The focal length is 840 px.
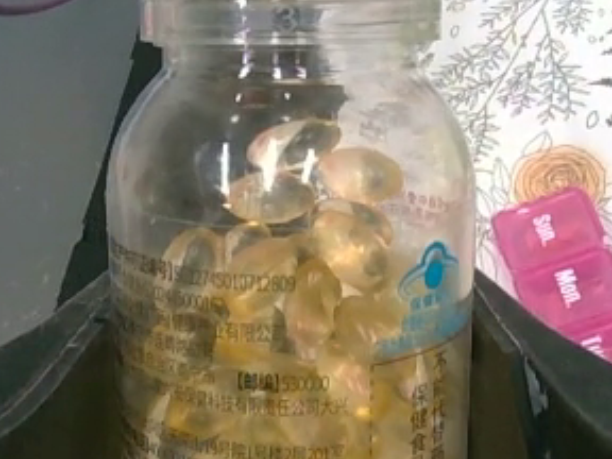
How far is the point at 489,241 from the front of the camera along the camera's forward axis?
35.9 cm

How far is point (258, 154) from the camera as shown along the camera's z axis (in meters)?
0.097

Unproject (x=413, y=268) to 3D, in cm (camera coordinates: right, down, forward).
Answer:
(1.3, 0.5, 10.2)

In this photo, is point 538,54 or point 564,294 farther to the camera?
point 538,54

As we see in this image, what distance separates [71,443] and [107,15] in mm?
475

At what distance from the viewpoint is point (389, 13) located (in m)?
0.098

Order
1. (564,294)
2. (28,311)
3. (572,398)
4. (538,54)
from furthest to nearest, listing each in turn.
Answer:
(28,311)
(538,54)
(564,294)
(572,398)

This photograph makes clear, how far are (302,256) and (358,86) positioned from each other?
2.2cm

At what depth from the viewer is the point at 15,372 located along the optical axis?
9.4cm

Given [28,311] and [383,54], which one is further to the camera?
[28,311]

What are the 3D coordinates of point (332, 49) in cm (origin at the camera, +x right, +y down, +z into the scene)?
(0.3, -2.1, 9.7)

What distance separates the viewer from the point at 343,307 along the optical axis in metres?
0.099

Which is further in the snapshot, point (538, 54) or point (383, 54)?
point (538, 54)

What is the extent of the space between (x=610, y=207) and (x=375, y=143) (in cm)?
27.5

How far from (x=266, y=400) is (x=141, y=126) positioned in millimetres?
38

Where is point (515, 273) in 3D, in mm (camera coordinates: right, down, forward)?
(81, 17, 325)

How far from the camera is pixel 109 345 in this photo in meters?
0.113

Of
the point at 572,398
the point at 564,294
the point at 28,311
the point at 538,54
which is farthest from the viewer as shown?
the point at 28,311

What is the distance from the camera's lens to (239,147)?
0.097 metres

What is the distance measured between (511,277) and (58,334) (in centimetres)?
24.5

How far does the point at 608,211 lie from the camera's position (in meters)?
0.347

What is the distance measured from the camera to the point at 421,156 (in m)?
0.104
